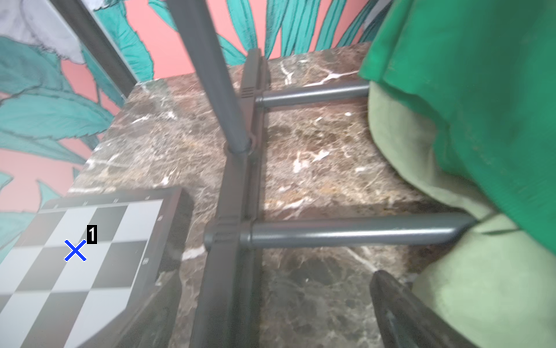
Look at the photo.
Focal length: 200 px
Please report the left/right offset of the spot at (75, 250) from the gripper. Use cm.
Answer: 16.1 cm left
